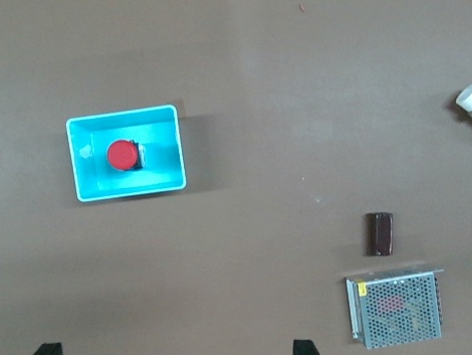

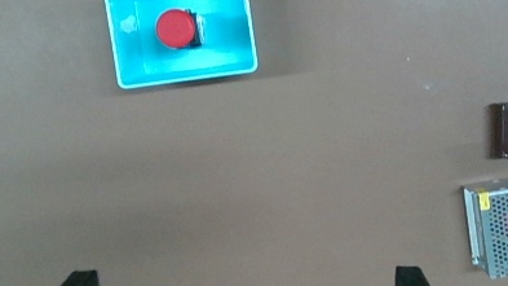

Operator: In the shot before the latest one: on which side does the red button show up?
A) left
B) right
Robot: A
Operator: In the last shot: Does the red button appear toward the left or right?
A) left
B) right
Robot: A
